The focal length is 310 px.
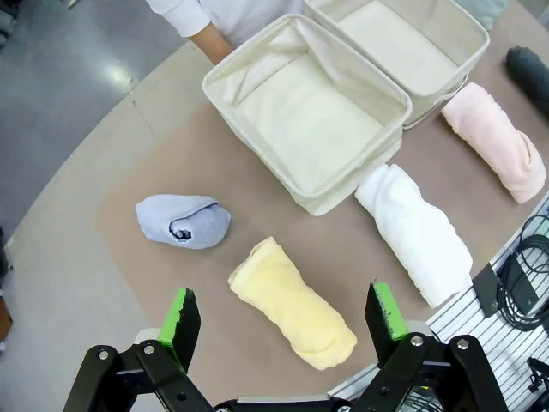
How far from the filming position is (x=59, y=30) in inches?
80.94

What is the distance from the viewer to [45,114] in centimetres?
190.3

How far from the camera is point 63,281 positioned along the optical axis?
1669 mm

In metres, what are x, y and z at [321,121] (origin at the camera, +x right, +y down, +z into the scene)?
(0.087, -0.161, 0.548)

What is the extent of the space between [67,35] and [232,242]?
2784 mm

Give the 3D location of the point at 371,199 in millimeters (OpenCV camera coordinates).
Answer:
(151, -16, 467)

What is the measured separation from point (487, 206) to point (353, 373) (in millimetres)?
394

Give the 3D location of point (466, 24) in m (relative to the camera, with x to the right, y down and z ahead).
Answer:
(0.346, -0.332, 0.408)

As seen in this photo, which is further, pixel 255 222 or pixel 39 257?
pixel 39 257

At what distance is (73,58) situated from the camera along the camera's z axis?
1922 mm

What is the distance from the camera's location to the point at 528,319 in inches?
20.95

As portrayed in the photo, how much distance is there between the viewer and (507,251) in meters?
0.582

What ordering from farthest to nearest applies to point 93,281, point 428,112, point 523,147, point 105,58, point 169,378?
point 105,58, point 93,281, point 428,112, point 523,147, point 169,378

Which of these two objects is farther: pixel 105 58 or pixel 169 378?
pixel 105 58

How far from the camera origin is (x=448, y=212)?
1.622 ft

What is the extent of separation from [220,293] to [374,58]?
47.9 cm

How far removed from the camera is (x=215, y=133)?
590mm

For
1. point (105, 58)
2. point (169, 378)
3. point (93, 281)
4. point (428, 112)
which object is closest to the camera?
point (169, 378)

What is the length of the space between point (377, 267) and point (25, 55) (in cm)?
361.1

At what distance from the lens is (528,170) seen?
0.395 meters

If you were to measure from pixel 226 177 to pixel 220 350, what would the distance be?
33.1 cm

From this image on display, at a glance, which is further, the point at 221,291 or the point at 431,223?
the point at 221,291

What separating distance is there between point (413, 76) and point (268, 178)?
1.149 feet
